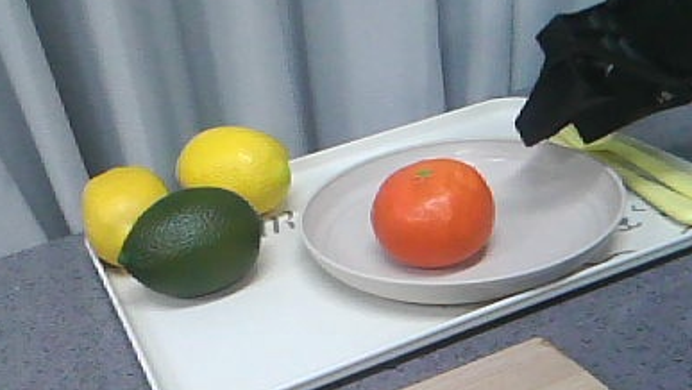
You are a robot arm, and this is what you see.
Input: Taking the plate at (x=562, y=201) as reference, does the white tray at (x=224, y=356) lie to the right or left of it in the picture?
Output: left
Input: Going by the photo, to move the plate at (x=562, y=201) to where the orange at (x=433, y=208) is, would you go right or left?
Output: left
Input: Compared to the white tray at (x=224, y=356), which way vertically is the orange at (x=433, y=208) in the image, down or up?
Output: up
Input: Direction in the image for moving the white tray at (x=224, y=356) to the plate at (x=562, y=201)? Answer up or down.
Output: up
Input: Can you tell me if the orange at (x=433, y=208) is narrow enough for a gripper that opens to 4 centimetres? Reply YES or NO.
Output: NO
